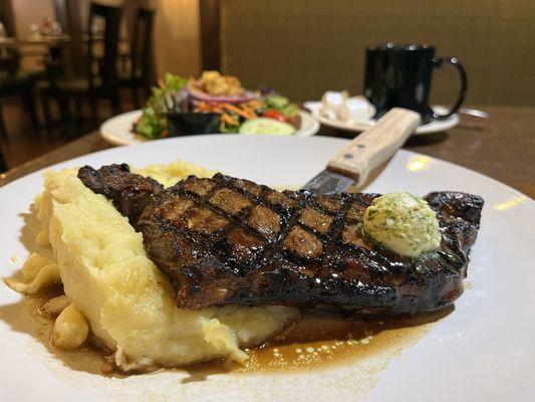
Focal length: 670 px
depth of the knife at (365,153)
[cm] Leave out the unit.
45.5
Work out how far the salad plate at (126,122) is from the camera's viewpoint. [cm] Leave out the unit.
62.4
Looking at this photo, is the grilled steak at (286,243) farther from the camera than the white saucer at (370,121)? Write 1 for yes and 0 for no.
0
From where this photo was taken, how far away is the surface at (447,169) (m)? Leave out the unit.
0.458
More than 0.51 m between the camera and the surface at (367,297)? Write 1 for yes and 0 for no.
0
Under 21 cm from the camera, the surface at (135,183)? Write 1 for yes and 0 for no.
0
